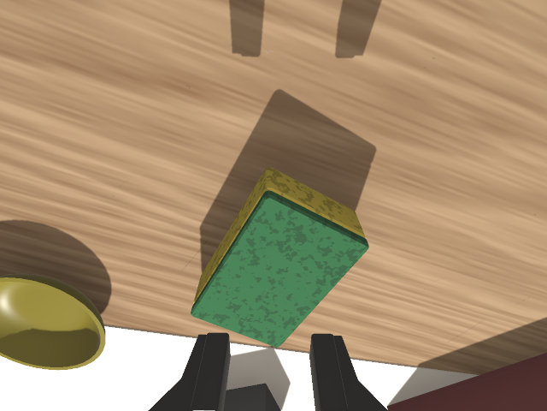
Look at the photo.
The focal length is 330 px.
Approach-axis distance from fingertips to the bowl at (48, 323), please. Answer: 7.6 cm
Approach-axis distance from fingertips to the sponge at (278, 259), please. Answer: 4.4 cm
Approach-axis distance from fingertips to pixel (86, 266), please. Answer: 7.8 cm
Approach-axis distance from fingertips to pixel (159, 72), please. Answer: 7.2 cm
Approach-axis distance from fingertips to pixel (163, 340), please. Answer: 8.1 cm
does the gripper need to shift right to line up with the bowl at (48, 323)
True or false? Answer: False
